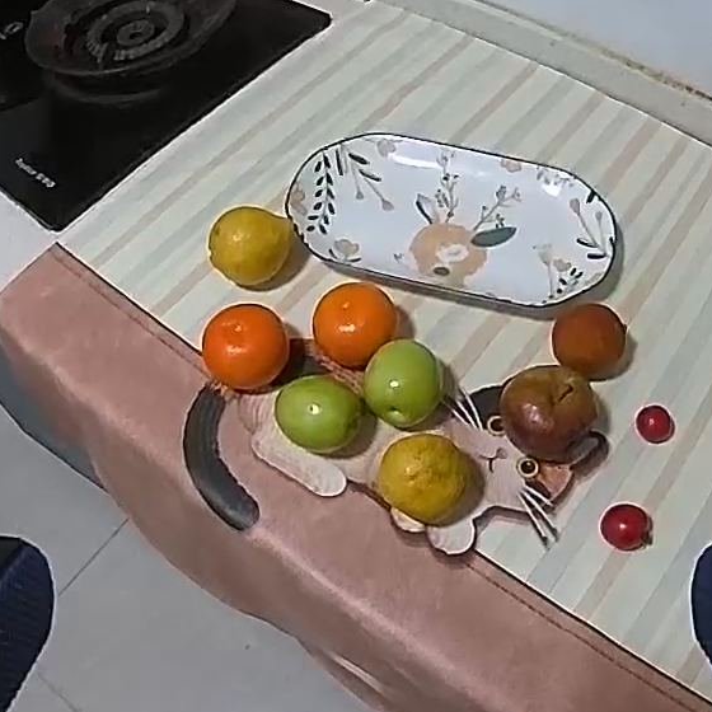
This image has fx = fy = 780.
How long is the oval plate at (x=388, y=204) in reality?
281 mm.

Is the oval plate at (x=388, y=204) farther from the camera than the green apple at (x=402, y=382), or is it the other way around?
The oval plate.

What's the grasp width for the green apple at (x=402, y=382)?
56 mm.

What width must the gripper clear to close on the big lemon at (x=247, y=244)?
64 mm.

